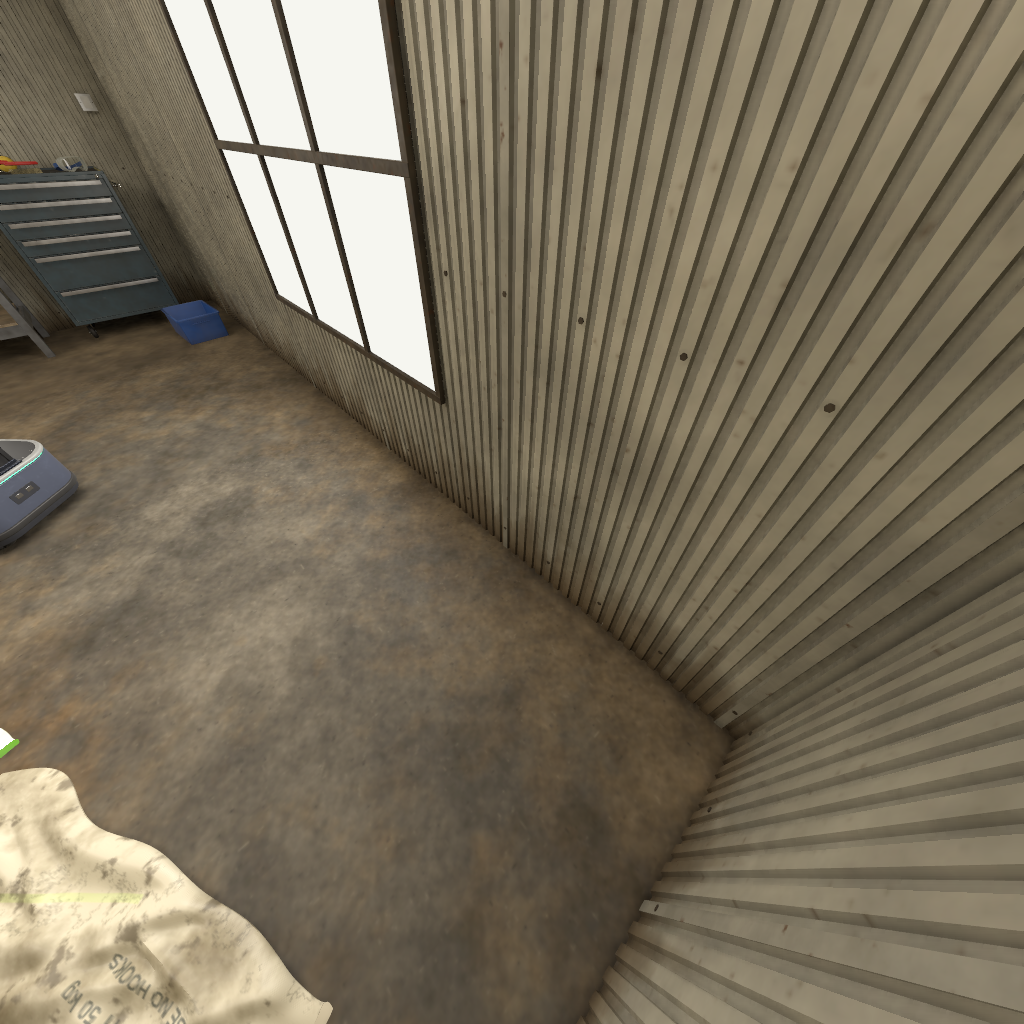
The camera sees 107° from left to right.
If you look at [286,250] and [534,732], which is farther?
[286,250]

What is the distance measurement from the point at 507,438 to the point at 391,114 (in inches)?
31.08

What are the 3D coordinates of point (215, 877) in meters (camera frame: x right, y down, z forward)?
(-0.692, 0.853, 0.878)

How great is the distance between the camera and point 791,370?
1.846 ft

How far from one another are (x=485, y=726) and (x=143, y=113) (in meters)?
3.895

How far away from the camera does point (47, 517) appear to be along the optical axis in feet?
5.434

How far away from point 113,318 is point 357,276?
3.103 meters

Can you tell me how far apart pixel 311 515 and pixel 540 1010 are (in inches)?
65.11

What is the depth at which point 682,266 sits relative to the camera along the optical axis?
592 mm

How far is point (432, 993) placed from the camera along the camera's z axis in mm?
765

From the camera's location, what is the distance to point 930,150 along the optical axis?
0.381m

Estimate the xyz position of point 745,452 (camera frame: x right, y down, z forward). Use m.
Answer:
(0.416, -0.106, 0.671)

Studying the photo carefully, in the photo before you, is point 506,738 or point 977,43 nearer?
point 977,43

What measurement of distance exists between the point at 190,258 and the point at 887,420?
4954 mm

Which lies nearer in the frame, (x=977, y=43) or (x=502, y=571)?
(x=977, y=43)

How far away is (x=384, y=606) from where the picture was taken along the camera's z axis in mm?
1372

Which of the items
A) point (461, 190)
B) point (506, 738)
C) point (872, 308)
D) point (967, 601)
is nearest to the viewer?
point (872, 308)

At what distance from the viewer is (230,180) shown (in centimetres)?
171.9

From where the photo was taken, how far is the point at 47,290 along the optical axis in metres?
2.949

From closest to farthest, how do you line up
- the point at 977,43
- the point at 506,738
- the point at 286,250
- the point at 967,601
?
1. the point at 977,43
2. the point at 967,601
3. the point at 506,738
4. the point at 286,250

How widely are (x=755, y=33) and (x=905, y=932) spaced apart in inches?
35.54

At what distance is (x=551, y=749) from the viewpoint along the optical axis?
1.065 metres

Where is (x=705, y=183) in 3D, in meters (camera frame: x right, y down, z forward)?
(0.268, -0.455, 0.522)
